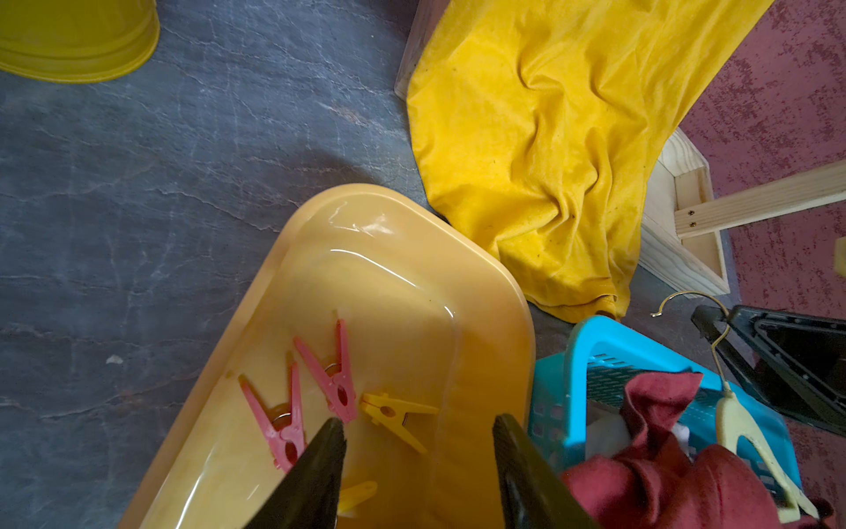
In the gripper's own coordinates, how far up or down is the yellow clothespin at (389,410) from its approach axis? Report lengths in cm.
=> down 7.9 cm
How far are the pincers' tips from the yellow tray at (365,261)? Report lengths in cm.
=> 12.9 cm
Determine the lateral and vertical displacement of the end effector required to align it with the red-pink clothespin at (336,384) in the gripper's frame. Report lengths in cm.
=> left 5.0 cm and down 5.3 cm
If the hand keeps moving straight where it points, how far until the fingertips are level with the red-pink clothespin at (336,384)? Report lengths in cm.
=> 6.6 cm
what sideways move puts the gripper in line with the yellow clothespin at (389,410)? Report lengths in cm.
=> left 2.0 cm
